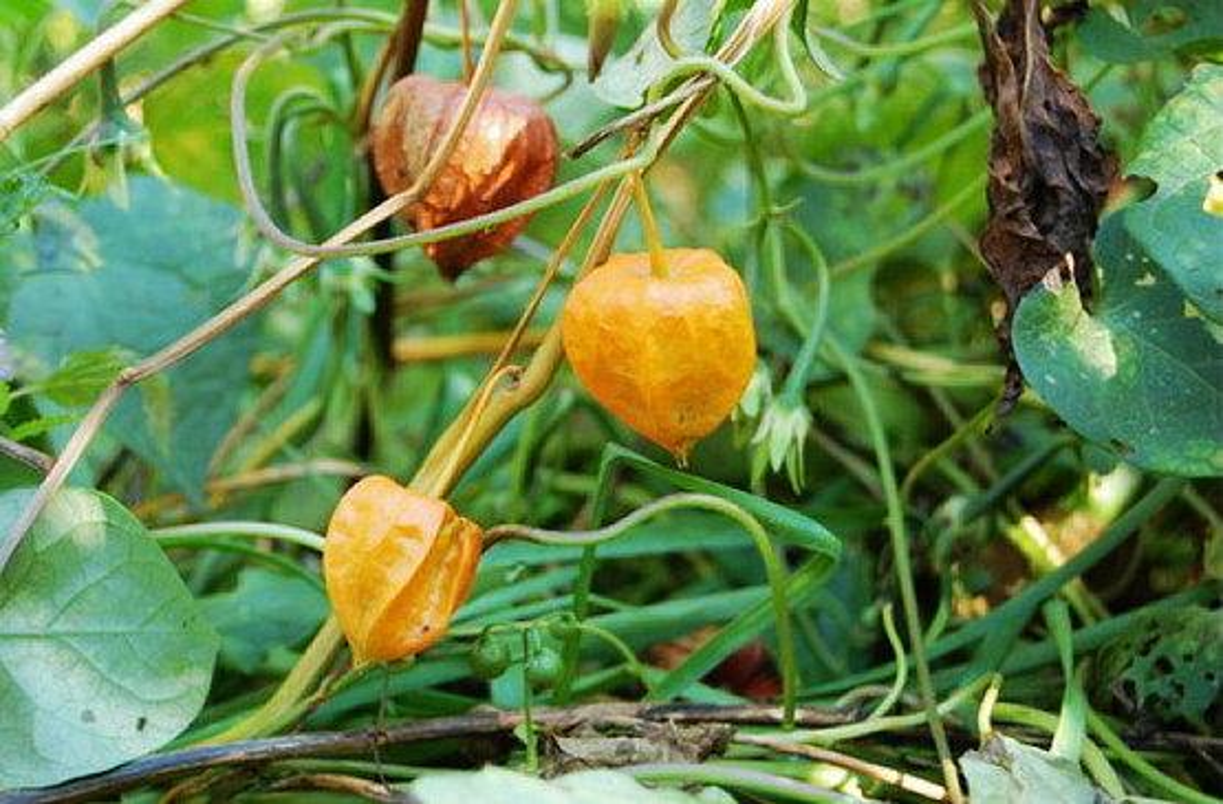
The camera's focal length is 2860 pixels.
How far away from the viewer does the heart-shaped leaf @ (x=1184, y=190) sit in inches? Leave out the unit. 27.7
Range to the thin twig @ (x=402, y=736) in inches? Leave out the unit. 28.5
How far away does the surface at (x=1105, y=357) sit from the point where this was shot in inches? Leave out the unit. 27.9
